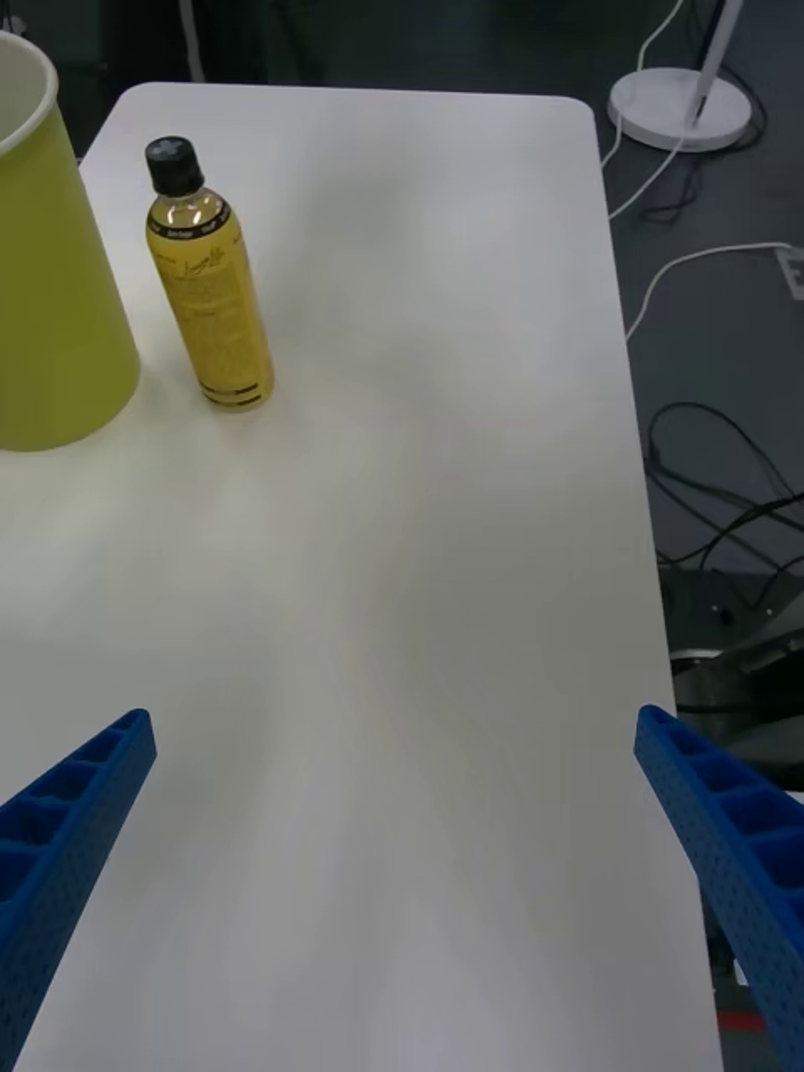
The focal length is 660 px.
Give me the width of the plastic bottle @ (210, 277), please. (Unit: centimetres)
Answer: around 6 cm
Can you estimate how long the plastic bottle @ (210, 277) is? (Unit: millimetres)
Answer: around 199 mm
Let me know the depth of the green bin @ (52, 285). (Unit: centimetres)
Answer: around 44 cm
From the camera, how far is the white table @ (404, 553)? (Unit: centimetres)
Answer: around 48 cm
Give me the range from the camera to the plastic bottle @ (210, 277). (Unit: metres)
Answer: around 0.44 m
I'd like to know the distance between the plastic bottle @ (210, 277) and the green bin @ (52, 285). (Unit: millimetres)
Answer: around 106 mm
